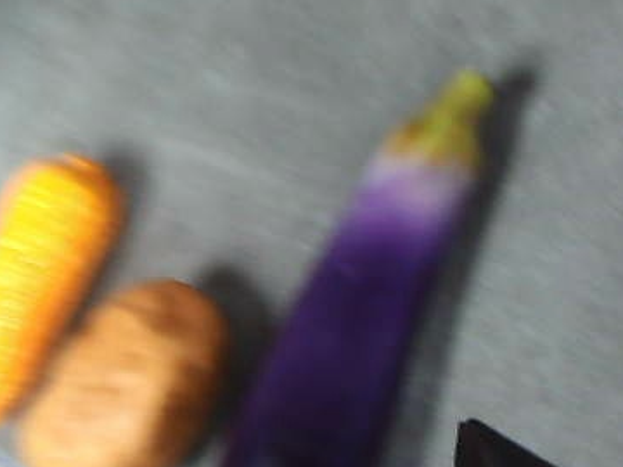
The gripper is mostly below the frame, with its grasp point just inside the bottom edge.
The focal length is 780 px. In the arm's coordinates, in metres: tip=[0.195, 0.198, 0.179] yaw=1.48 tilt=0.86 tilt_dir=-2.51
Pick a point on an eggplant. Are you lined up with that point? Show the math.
Eggplant: pixel (300, 460)
Spot straight below the gripper: (522, 452)
Gap right in the picture ≈ -0.049 m
Gap up in the picture ≈ -0.003 m
Picture right, in the arm's axes = (cos(yaw), sin(yaw)) = (cos(1.48), sin(1.48)) = (0.091, 0.996)
Picture up, in the arm's axes = (-sin(yaw), cos(yaw)) = (-0.996, 0.091)
Move = gap right · picture right + gap up · picture up = -0.049 · (0.091, 0.996) + (-0.003) · (-0.996, 0.091) = (-0.001, -0.049) m
New position = tip + move = (0.195, 0.198) + (-0.001, -0.049) = (0.194, 0.149) m
Length of the move = √((-0.001)² + (-0.049)²) = 0.049 m
Lined up (within 0.02 m)? 0.049 ≥ 0.02, so no
